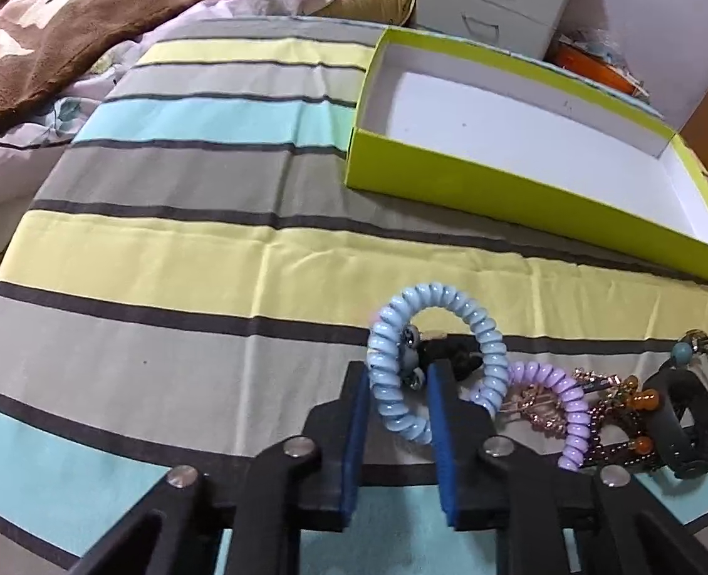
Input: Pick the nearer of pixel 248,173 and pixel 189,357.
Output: Pixel 189,357
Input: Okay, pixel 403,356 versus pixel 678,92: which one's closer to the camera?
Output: Pixel 403,356
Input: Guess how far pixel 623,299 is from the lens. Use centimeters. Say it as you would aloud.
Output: Seventeen centimetres
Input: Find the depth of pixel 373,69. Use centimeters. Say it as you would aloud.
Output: Twenty-one centimetres
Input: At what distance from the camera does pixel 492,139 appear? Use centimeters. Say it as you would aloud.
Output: Twenty-two centimetres
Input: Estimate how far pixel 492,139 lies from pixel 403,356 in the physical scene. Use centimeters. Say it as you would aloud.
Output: Seventeen centimetres
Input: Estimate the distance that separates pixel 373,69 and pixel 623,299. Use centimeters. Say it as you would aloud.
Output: Twenty centimetres
